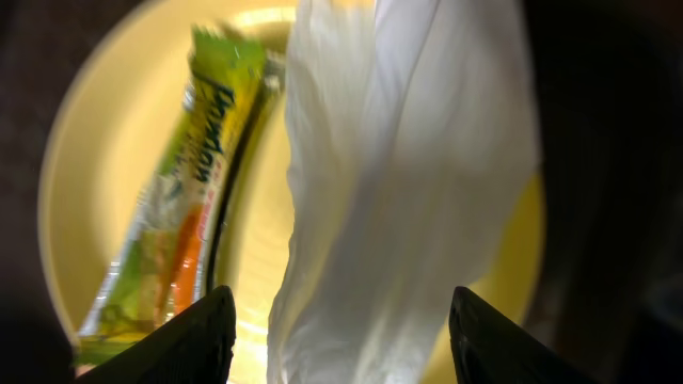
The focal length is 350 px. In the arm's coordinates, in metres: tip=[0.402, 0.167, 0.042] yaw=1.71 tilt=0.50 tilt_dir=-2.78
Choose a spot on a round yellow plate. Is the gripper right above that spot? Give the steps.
Round yellow plate: at (120, 112)
Spot straight below the gripper: (352, 283)
Offset right in the image ≈ -0.095 m
Offset up in the image ≈ 0.069 m
Image right, in the arm's axes = (cos(yaw), sin(yaw)) = (cos(1.71), sin(1.71)) = (-0.139, 0.990)
Image up, in the arm's axes = (-sin(yaw), cos(yaw)) = (-0.990, -0.139)
Move = offset right × image right + offset up × image up = -0.095 × (-0.139, 0.990) + 0.069 × (-0.990, -0.139) = (-0.055, -0.104) m
New position = tip + move = (0.402, 0.167) + (-0.055, -0.104) = (0.347, 0.063) m
Distance to move = √((-0.055)² + (-0.104)²) = 0.118 m
Lined up (within 0.02 m)? 0.118 ≥ 0.02, so no
